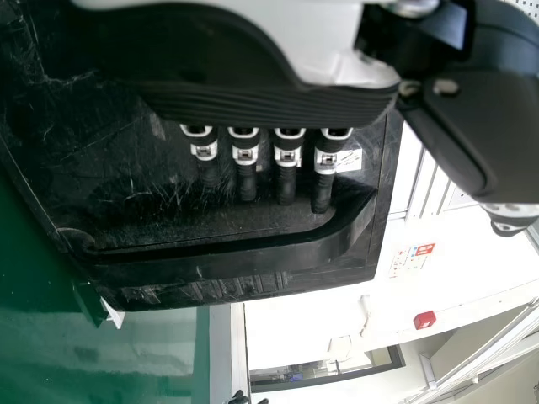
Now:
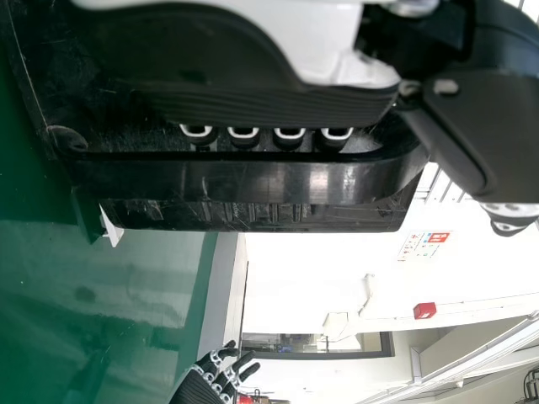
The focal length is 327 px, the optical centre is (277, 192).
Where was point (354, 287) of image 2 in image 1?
[352, 309]
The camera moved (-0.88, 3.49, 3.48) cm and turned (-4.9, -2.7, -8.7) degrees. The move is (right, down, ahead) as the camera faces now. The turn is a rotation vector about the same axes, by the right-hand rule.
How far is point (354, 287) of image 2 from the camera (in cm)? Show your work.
Match in image 1: (352, 309)
Lens distortion: too large to triangulate
Depth ≈ 115.8 cm
